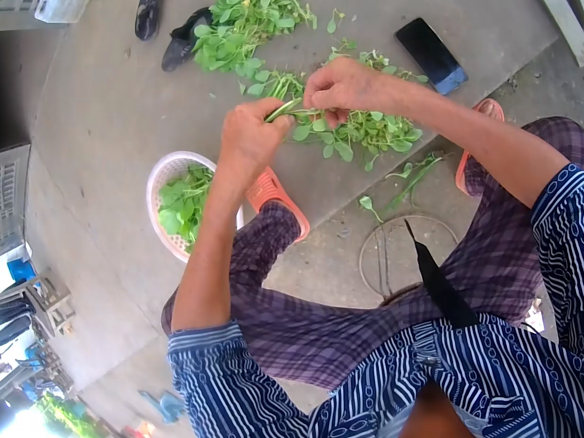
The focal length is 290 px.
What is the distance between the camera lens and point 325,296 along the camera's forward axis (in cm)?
83.1

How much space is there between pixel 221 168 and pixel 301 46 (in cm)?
43.6

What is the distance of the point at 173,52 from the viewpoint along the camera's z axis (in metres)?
0.613

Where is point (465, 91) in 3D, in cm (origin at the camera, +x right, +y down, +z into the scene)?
(34.3, -25.3, 46.4)

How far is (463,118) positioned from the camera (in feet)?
0.728

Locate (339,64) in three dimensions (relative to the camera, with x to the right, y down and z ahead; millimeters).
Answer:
(48, -160, 268)

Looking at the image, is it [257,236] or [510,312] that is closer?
[510,312]

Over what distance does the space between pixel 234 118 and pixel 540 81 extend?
704mm

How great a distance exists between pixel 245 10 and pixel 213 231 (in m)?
0.498

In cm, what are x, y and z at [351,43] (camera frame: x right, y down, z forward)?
(11.9, -36.0, 51.0)

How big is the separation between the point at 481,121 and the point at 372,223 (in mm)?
499

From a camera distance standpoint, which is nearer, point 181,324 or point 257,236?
point 181,324

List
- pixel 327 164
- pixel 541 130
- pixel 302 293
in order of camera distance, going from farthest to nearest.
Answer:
1. pixel 302 293
2. pixel 327 164
3. pixel 541 130

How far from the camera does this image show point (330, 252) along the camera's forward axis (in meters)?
0.764

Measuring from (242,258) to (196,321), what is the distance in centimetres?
19.6

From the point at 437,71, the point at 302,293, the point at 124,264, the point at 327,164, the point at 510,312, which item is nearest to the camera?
the point at 510,312

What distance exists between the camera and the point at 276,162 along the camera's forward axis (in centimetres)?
67.8

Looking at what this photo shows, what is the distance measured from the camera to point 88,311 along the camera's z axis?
1.277m

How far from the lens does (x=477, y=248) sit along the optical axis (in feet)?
1.012

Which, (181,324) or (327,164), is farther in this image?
(327,164)

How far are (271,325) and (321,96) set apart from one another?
11.33 inches

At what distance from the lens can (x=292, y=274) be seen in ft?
2.721

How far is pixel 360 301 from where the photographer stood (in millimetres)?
801
